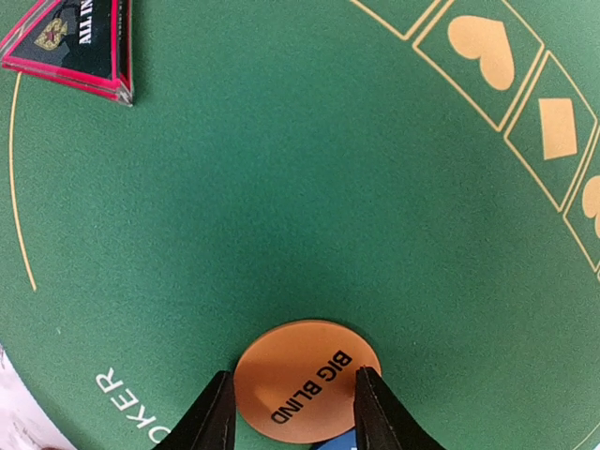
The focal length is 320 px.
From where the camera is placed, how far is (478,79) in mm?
92

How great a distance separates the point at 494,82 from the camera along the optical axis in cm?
9.3

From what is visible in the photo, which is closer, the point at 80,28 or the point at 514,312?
the point at 80,28

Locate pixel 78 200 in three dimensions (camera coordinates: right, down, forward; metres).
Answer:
(-0.068, -0.007, 0.087)

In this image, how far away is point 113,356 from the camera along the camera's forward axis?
9.3 centimetres

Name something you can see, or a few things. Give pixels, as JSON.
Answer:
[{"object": "blue button", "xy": [343, 442]}]

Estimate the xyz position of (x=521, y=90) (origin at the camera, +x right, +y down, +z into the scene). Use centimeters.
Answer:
(8.7, -5.0, 9.4)

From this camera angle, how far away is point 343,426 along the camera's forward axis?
0.310 ft

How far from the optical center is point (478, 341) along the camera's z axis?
0.332 ft

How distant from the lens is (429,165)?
0.308ft

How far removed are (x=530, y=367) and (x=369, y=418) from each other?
0.089 metres

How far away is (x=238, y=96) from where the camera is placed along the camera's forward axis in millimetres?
88

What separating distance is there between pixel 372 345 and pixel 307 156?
63 millimetres

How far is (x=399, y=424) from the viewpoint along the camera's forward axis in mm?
61

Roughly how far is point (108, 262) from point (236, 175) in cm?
4.9

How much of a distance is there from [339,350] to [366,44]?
9.5cm
